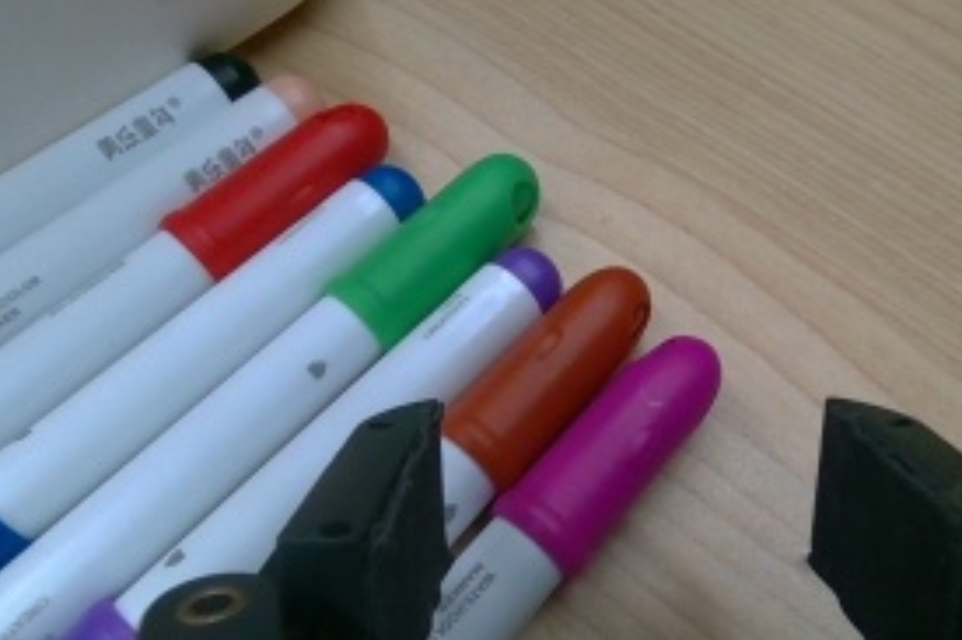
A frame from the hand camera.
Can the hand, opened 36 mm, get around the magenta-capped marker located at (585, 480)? yes
